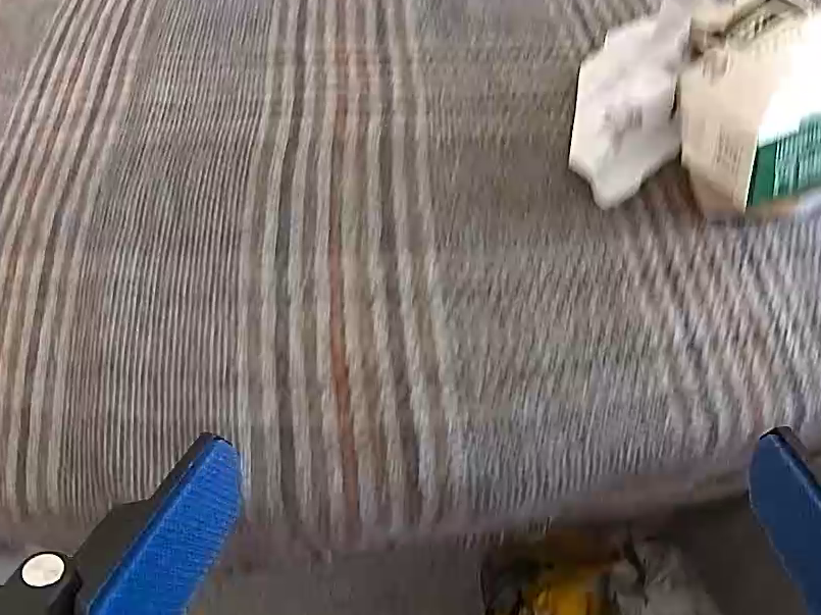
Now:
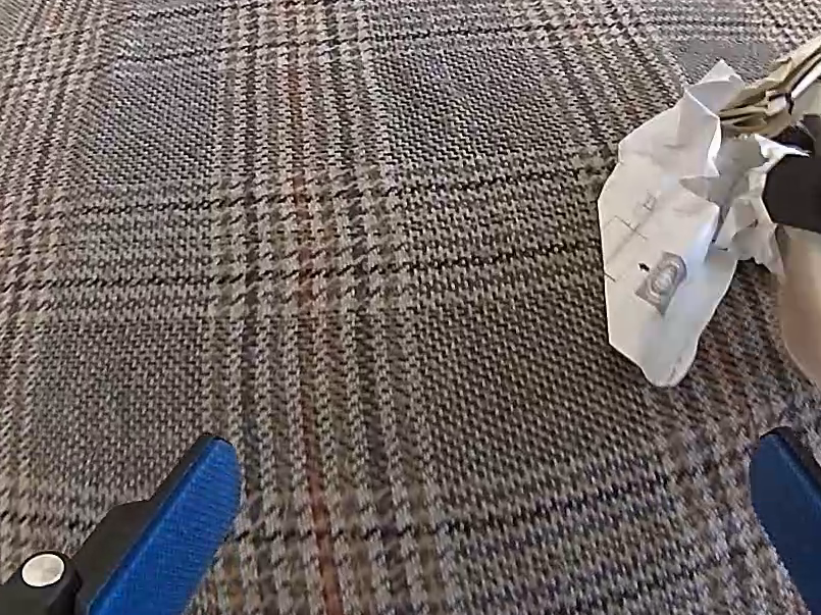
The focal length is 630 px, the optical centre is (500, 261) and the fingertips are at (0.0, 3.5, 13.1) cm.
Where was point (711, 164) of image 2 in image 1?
[677, 52]
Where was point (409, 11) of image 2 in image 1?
out of view
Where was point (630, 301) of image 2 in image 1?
[595, 138]
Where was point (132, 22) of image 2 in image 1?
out of view
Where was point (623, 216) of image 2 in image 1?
[599, 78]
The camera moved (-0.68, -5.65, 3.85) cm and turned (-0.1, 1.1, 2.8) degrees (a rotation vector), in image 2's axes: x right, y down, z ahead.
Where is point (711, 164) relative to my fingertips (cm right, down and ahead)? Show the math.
Same point in image 1: (677, 52)
Lens distortion: too large to triangulate
Estimated depth ≈ 18.2 cm
Right of the camera ≈ 6.4 cm
Down from the camera ≈ -2.9 cm
Offset = (right, down, depth) - fingertips = (6.4, -2.9, 18.2) - (0.0, 3.5, 13.1) = (6.4, -6.4, 5.1) cm
Would closing now pinch that exact spot? no
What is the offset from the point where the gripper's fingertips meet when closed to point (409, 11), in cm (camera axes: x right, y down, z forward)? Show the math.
Same point in image 1: out of view, so can't triangulate
Estimated depth ≈ 24.7 cm
Right of the camera ≈ -3.8 cm
Down from the camera ≈ -10.4 cm
Offset = (right, down, depth) - fingertips = (-3.8, -10.4, 24.7) - (0.0, 3.5, 13.1) = (-3.8, -13.9, 11.6) cm
Would closing now pinch that exact spot? no
